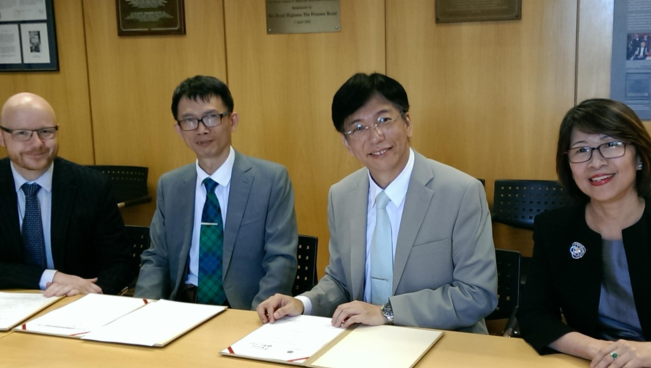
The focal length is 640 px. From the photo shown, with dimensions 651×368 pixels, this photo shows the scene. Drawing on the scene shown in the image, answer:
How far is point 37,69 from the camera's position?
4787 mm

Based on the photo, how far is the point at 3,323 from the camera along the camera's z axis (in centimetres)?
202

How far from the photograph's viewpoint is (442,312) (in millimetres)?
1884

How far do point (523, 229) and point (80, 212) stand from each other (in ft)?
7.92

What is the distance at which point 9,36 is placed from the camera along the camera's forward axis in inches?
190

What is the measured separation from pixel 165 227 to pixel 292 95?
69.2 inches

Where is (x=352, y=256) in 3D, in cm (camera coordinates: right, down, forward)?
(9, 24, 213)

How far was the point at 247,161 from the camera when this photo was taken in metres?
2.65

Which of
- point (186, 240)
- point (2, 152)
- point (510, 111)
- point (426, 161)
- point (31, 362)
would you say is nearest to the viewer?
point (31, 362)

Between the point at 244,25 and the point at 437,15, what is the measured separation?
4.20 ft

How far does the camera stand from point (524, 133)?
12.2 ft

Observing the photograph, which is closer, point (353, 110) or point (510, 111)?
point (353, 110)

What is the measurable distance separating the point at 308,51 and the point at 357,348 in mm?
2737

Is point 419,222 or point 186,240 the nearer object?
point 419,222

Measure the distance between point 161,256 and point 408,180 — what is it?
1131 millimetres

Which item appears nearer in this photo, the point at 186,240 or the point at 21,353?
the point at 21,353

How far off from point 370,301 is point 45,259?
4.50ft

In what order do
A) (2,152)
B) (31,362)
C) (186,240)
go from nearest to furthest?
(31,362)
(186,240)
(2,152)

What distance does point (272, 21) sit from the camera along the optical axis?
4141mm

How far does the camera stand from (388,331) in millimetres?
1797

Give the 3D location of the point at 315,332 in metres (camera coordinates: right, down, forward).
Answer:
(-0.03, 0.42, 1.80)

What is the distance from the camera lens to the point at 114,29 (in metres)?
4.55

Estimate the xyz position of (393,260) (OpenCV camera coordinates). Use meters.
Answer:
(0.22, 0.25, 2.06)
